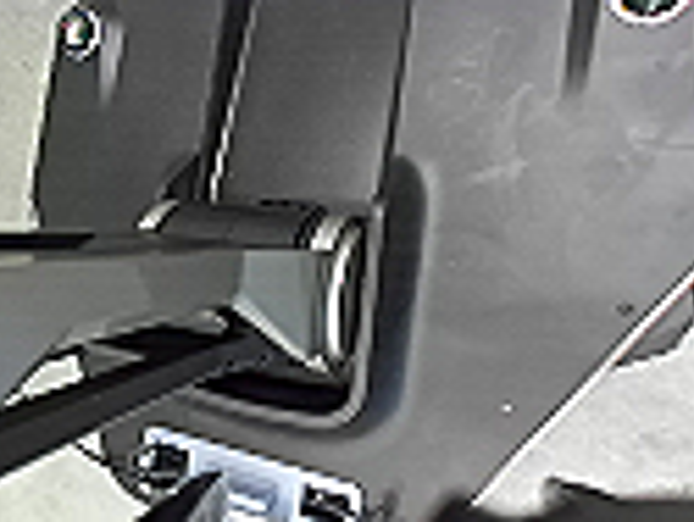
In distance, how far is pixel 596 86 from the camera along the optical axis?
1.251ft

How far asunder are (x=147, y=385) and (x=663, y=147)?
37.0 cm

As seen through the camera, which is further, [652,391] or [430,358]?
[652,391]

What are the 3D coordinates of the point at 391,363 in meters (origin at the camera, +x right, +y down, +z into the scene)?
(0.034, 0.080, 0.395)

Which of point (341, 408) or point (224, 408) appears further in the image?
point (224, 408)

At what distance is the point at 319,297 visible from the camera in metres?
0.34

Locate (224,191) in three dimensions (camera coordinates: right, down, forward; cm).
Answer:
(-12.5, -7.1, 50.6)

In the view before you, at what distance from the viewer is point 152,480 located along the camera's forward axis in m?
0.46

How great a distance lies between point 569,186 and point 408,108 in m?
0.14

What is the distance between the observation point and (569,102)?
38.6cm

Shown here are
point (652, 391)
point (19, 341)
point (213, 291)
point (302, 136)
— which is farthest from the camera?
point (652, 391)

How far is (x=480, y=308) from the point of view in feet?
1.26

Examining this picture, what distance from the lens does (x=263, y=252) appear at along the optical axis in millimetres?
283

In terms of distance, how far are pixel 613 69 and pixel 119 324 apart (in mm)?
378

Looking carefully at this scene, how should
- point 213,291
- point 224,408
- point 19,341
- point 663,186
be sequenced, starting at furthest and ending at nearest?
1. point 224,408
2. point 663,186
3. point 213,291
4. point 19,341

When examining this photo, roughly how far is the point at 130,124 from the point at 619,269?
0.47 meters

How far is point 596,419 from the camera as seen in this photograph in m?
0.64

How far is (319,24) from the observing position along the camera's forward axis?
503 millimetres

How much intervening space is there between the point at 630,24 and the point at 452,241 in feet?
0.65

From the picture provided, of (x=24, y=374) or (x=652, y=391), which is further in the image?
(x=652, y=391)

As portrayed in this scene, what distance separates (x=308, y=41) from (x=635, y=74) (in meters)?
0.29

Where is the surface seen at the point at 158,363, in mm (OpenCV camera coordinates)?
(-90, 49, 233)

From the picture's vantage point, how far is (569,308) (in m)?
0.37
